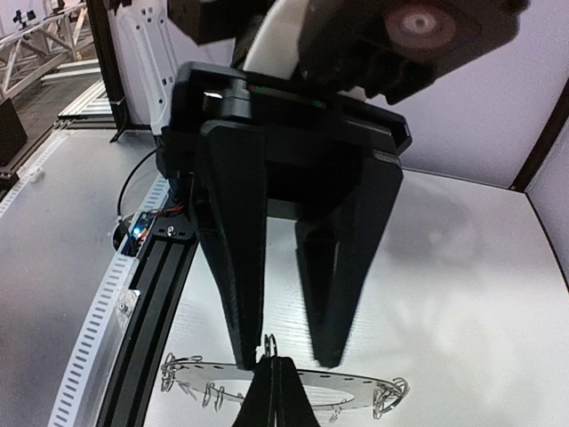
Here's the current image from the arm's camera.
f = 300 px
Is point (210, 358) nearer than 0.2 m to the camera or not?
no

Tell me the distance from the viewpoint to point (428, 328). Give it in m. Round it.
approx. 0.37 m

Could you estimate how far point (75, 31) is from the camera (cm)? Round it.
approx. 301 cm

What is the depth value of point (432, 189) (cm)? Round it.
approx. 56 cm

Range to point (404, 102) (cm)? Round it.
approx. 54 cm

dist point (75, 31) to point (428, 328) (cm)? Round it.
approx. 479 cm

